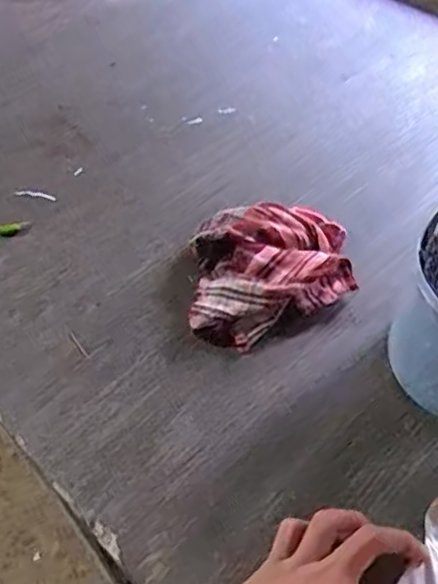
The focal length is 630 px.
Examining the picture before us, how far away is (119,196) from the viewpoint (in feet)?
2.326

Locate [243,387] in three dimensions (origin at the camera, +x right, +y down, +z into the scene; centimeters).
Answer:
(2.1, 8.2, 55.2)

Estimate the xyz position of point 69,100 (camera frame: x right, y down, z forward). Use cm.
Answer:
(-19.2, -24.6, 80.2)

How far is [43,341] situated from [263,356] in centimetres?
20.8

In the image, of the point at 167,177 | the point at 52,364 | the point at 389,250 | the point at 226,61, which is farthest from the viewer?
the point at 226,61

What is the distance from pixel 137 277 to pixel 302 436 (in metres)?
0.228

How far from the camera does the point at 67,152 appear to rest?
0.763 m

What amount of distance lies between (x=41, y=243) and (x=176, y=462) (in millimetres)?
285

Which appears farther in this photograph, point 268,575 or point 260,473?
point 260,473

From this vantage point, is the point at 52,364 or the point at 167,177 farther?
the point at 167,177

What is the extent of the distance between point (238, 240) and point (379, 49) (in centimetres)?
40.9

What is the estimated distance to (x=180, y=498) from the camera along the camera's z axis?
0.505 meters

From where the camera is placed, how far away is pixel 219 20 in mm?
902

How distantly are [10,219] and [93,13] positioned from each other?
1.385 ft

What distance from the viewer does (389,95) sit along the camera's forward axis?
0.780 m

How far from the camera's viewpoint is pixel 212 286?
23.25 inches

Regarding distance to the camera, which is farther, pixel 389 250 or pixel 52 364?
pixel 389 250

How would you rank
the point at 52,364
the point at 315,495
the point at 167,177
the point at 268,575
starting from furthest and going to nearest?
the point at 167,177 > the point at 52,364 > the point at 315,495 > the point at 268,575

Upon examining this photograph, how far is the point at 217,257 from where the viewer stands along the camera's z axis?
610 mm

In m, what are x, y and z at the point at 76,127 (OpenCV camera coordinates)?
(-0.177, -0.204, 0.777)

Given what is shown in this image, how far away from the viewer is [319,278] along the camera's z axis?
0.581m

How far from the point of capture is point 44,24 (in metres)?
0.915

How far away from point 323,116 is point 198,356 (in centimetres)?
36.9
